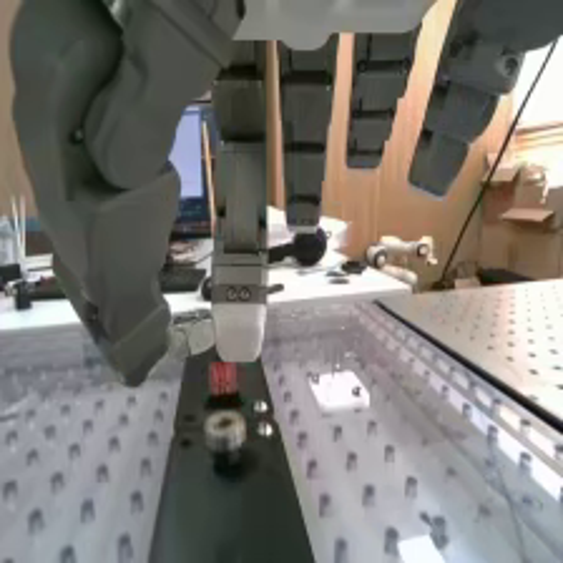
**what depth is pixel 393,202 at
Answer in a sentence.**
Measured from the camera, pixel 393,202 is 276.7 cm away.

**Could you estimate how far pixel 348,59 is from the camera? Answer in a sentence.**
Relative to the camera, pixel 348,59 sits at a depth of 251.4 cm.

**Answer this for the image: the larger round metal nut at 227,433 closer to the camera than the flat black bar at 232,521? (Y/N)**
N

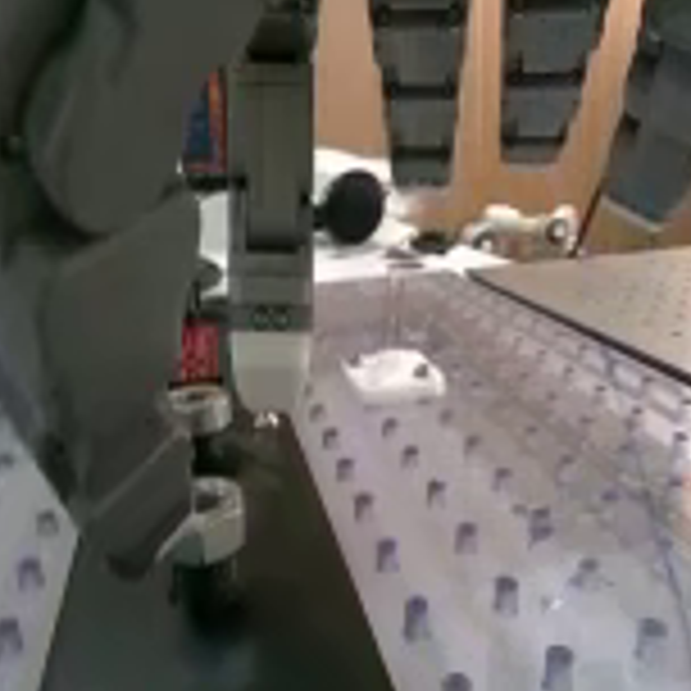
**what depth is pixel 343,97 at
Answer in a sentence.**
Measured from the camera, pixel 343,97 is 253.4 cm away.

**Could you estimate how far pixel 538,565 is from the camera? Answer in a sentence.**
Relative to the camera, pixel 538,565 sits at a depth of 16.4 cm.

**Answer this for the image: pixel 329,470 closer to the camera than the larger nut at 215,520? (Y/N)**
N

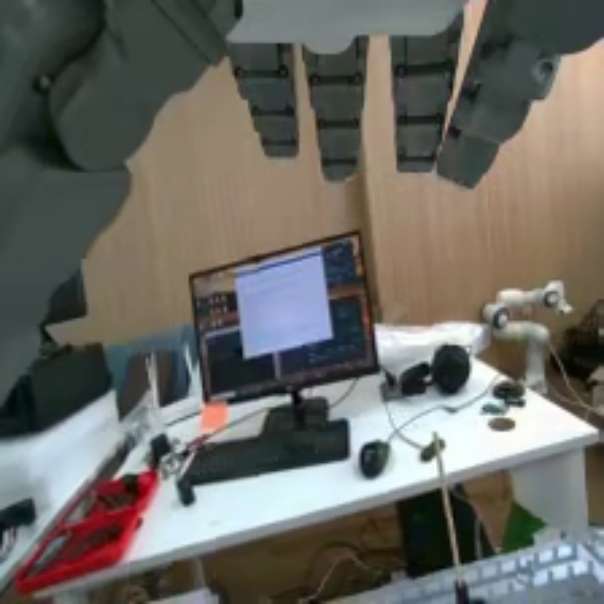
**what depth is the lit monitor at 287,316 at
Answer in a sentence.**
Measured from the camera, the lit monitor at 287,316 is 110.8 cm away.

**Could you estimate how far pixel 198,252 is from the camera? Answer in a sentence.**
Relative to the camera, pixel 198,252 sits at a depth of 263.4 cm.

**Answer this for the image: the light wooden wall at 203,203 closer to the camera than pixel 324,578? (Y/N)**
N

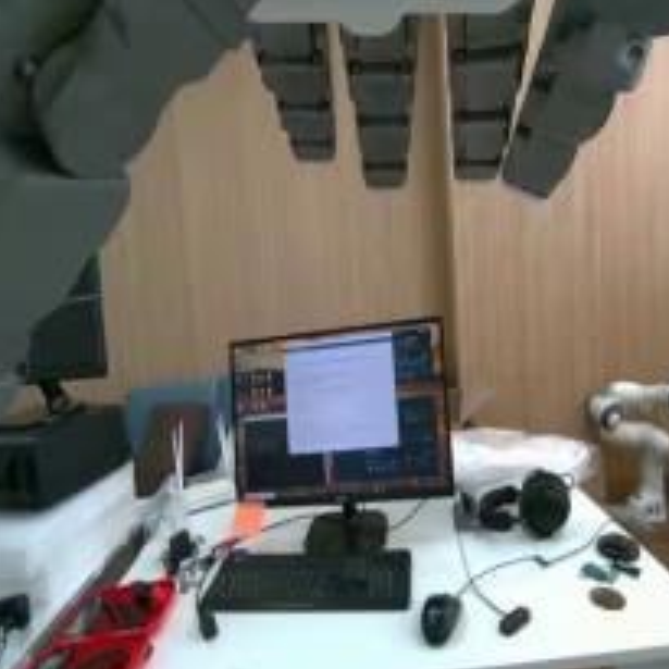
**what depth is pixel 246,262 at
Answer in a sentence.**
Measured from the camera, pixel 246,262 is 265.4 cm away.

**Could you estimate how far the keyboard at 308,582 is from the camera? Answer in a sentence.**
Relative to the camera, the keyboard at 308,582 sits at a depth of 94.7 cm.

**Answer this for the image: the monitor at 341,412 closer to the camera than pixel 412,233? (Y/N)**
Y

